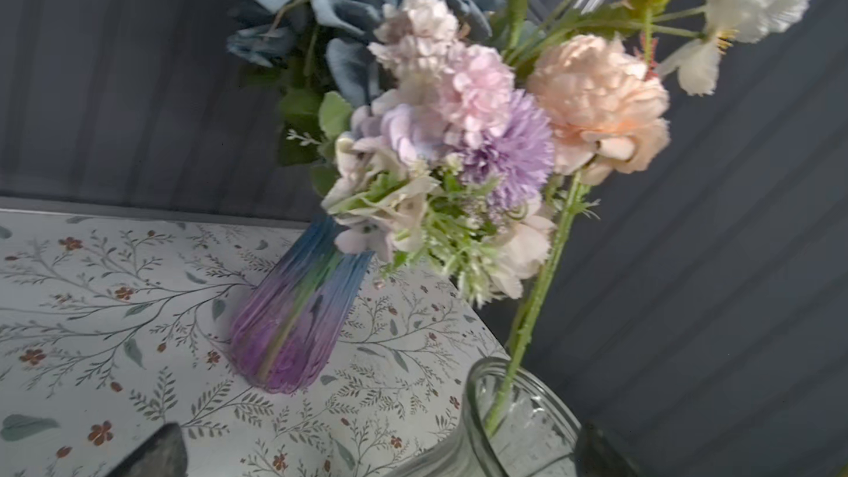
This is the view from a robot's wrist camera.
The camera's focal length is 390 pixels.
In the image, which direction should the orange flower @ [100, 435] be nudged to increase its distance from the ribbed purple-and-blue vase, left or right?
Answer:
left
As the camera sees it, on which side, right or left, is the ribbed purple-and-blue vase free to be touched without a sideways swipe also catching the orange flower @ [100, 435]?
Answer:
right
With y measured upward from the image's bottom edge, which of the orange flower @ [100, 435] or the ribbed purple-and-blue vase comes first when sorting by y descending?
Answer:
the ribbed purple-and-blue vase
